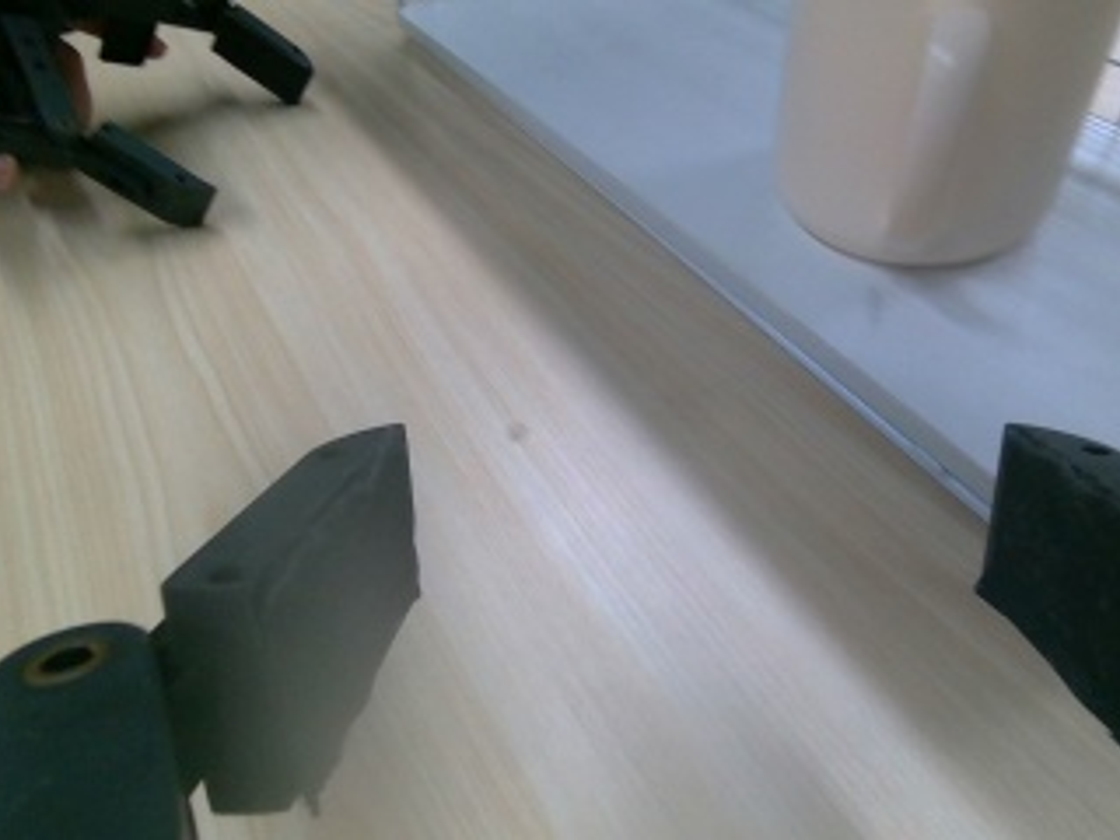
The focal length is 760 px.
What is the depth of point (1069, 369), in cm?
19.4
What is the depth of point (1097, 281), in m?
0.214
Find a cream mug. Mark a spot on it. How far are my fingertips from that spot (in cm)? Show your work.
Where the fingertips would meet: at (696, 463), depth ≈ 11.2 cm
Cream mug: at (939, 92), depth ≈ 17.2 cm
Ahead = object depth - fingertip depth = 17.2 - 11.2 = 6.0 cm
Right of the fingertips ≈ 6.0 cm
Down from the fingertips ≈ -8.1 cm
Total distance = √(ahead² + right² + down²) = √(6.0² + 6.0² + (-8.1)²) = 11.7 cm
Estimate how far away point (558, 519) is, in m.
0.192
